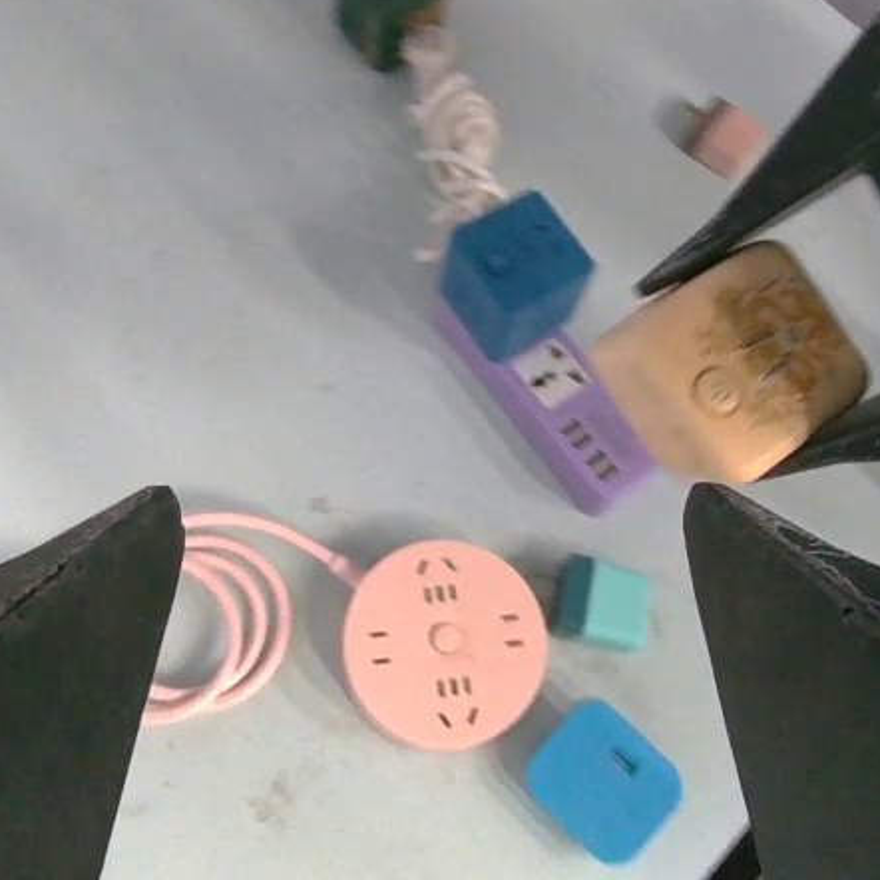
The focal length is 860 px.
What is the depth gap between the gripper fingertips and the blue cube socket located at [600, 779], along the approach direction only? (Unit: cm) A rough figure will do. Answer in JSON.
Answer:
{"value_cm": 4}
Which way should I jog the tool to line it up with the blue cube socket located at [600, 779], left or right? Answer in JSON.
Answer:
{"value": "right"}
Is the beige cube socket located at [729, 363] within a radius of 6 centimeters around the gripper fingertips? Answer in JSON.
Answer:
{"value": false}
